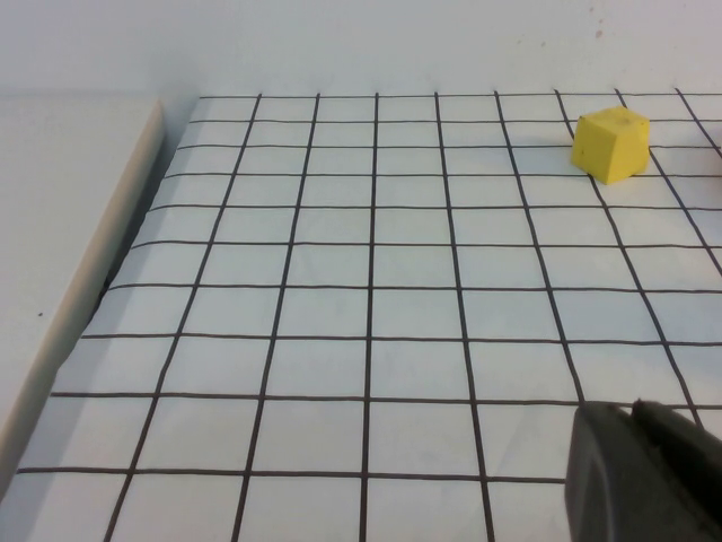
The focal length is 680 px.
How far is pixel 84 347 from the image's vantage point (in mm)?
395

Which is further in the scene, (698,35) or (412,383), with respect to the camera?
(698,35)

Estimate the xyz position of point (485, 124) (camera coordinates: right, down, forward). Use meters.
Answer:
(0.107, -0.134, 0.602)

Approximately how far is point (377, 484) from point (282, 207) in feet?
0.787

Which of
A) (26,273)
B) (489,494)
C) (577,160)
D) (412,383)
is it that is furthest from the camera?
(577,160)

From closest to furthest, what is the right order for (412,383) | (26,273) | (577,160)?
(412,383) → (26,273) → (577,160)

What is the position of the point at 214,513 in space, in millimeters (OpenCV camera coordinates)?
(-69, 109, 319)

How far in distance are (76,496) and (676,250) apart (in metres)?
0.395

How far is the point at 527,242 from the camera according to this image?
47.5 centimetres

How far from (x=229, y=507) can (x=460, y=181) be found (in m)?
0.312

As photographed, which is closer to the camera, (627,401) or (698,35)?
(627,401)

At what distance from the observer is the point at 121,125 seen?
587mm

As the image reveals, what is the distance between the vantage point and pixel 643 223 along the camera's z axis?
49.2 centimetres

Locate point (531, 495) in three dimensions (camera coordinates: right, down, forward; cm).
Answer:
(8.0, 10.4, 33.0)

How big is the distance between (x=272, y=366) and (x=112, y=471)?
0.098 meters

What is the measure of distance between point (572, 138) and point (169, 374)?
38.7 cm

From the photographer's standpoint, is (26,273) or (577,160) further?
(577,160)

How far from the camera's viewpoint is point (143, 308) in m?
0.420

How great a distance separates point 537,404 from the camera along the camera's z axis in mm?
369

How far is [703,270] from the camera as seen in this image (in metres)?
0.454

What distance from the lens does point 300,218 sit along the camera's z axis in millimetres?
494

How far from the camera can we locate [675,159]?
1.835ft

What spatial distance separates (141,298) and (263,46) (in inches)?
11.30
